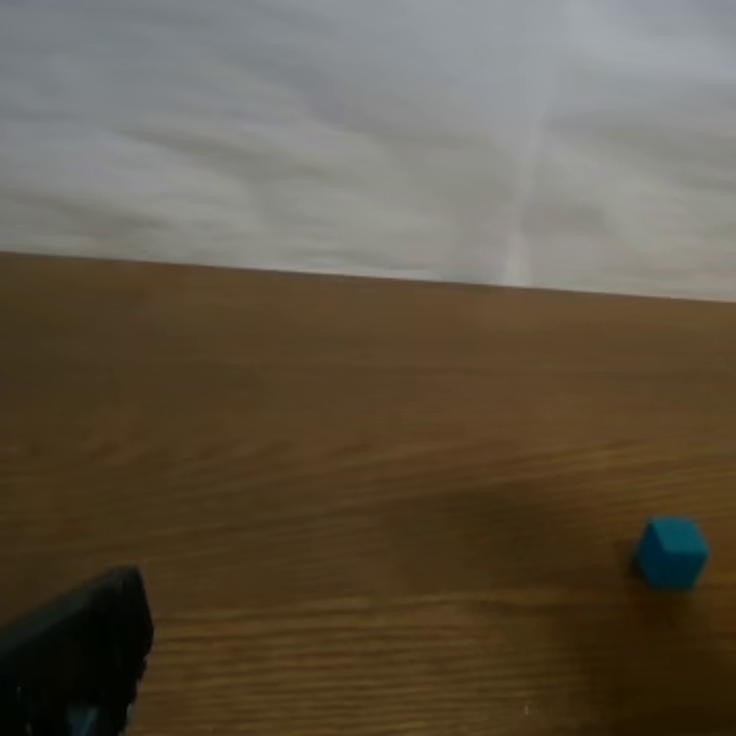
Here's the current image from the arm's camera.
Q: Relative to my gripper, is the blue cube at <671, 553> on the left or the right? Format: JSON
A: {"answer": "right"}
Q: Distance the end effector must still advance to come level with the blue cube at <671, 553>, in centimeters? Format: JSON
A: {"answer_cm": 20.1}
